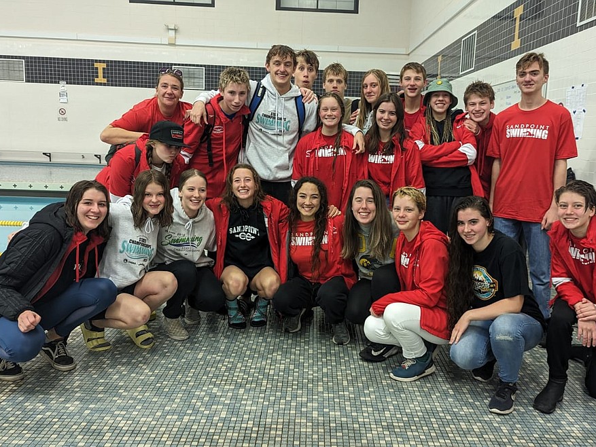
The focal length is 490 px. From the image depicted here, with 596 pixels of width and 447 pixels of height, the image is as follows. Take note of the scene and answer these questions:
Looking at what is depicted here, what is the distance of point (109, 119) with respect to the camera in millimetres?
10100

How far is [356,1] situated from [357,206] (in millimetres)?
8701

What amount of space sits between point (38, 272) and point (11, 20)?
386 inches

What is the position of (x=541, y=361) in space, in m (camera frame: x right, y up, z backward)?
(1.37, -0.78, -2.65)

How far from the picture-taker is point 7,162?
1031cm

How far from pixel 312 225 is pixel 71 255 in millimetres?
1295

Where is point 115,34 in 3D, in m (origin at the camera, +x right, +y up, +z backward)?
(-3.60, 3.76, -10.08)

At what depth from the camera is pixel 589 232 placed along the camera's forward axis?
223cm

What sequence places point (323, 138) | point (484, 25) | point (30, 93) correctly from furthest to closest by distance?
point (30, 93), point (484, 25), point (323, 138)

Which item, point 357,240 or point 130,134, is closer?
point 357,240

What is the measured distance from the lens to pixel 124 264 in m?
2.73

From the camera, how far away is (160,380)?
2.42 m

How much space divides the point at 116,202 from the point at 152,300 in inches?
23.1

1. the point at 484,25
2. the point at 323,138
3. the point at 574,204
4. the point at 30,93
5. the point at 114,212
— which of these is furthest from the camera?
the point at 30,93

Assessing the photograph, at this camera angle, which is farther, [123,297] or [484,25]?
[484,25]

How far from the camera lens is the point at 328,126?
313 centimetres

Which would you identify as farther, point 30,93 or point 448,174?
point 30,93

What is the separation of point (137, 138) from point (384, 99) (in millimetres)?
1659

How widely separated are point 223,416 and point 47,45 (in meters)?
10.1

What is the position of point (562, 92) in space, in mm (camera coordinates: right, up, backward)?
(2549, 1262, -4528)

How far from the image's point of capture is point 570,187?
86.9 inches

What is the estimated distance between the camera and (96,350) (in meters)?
2.76

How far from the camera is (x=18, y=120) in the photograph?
33.5 ft
